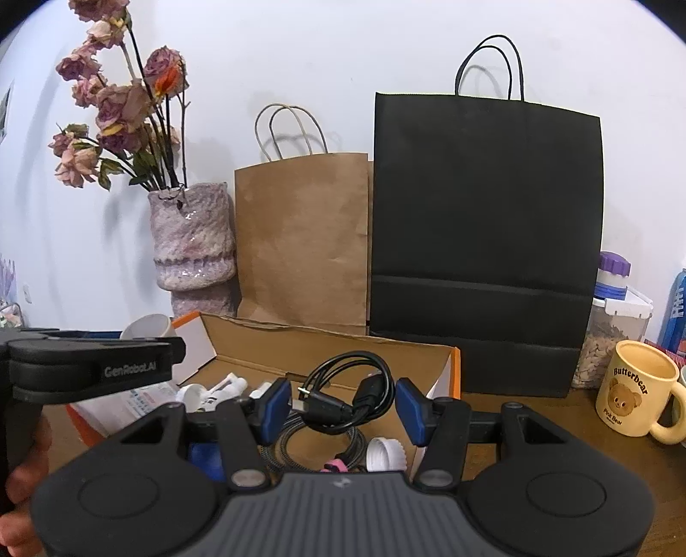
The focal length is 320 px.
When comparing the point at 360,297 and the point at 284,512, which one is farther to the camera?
the point at 360,297

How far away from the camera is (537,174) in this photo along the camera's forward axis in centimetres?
25.8

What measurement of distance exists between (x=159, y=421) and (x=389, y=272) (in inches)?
11.45

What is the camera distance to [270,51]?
375 millimetres

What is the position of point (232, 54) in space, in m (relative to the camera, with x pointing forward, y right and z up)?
(0.389, -0.192, 0.436)

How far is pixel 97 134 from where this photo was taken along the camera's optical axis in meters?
0.271

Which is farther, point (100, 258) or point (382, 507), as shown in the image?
point (100, 258)

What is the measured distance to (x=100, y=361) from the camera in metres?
0.097

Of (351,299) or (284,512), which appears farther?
(351,299)

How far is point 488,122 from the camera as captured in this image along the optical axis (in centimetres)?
25.9

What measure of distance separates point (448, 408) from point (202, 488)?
0.239 ft

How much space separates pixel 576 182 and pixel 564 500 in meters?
0.327

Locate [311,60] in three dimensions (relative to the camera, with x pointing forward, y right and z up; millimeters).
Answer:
(369, -50, 375)

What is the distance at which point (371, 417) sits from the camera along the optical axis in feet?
0.472

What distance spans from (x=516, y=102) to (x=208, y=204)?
15.98 inches

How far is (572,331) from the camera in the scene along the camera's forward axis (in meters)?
0.292

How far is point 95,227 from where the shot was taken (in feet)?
2.019
